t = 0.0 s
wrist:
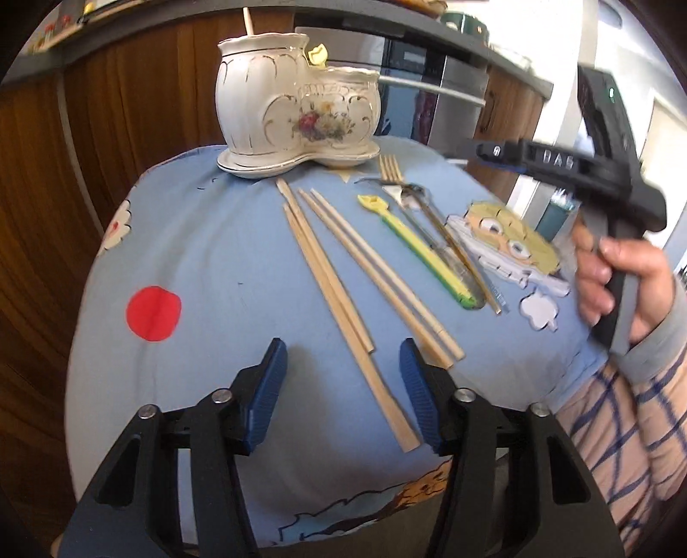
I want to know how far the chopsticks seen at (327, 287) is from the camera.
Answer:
15.6 cm
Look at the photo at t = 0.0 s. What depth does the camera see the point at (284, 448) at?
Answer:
9.5 cm
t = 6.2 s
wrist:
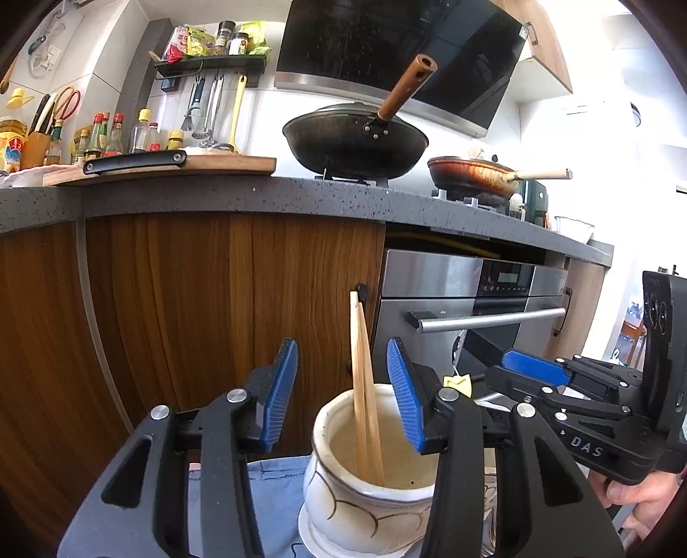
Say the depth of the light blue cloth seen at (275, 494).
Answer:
18.1 cm
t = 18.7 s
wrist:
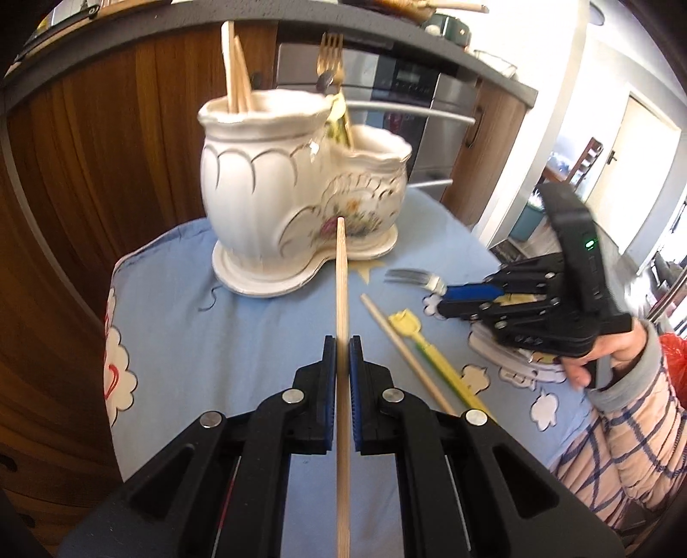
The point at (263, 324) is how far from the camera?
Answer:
20.0 cm
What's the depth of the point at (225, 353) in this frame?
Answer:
17.6 cm
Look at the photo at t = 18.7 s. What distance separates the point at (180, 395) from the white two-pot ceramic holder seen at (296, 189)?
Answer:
15.8 cm
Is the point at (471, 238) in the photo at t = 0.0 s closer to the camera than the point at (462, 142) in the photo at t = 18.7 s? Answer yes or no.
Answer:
yes
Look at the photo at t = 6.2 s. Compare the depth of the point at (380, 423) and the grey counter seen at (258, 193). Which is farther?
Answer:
the grey counter seen at (258, 193)
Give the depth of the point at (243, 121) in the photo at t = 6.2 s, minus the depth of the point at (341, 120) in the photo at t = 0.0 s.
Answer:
51.2 cm
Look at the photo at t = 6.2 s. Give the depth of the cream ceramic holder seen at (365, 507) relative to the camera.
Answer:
8.8 cm
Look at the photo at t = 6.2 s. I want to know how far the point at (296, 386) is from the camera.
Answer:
40.6 cm
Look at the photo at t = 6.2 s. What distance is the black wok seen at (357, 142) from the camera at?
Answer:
47.5 cm
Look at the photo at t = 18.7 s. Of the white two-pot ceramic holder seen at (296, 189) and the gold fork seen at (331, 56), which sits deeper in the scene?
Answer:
the gold fork
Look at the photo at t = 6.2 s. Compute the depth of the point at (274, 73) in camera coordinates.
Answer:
69.7 cm
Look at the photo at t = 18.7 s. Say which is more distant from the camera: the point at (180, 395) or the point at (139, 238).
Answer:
the point at (139, 238)
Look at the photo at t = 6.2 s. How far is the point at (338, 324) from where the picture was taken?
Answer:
39.3 cm
